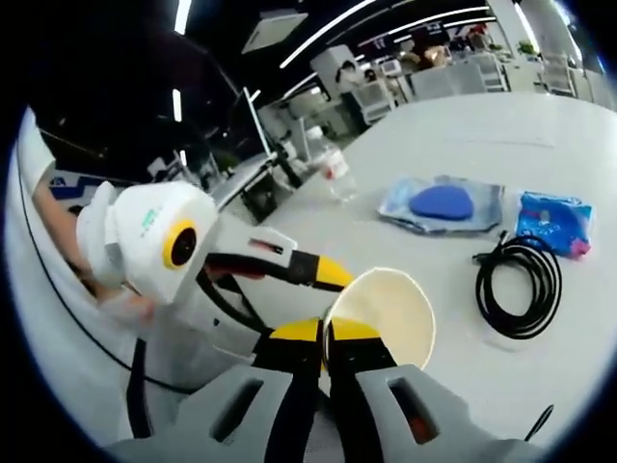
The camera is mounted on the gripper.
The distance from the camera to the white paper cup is 11.9 cm.
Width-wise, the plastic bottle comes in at 5.7 cm.
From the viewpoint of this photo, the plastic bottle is 39.0 cm away.
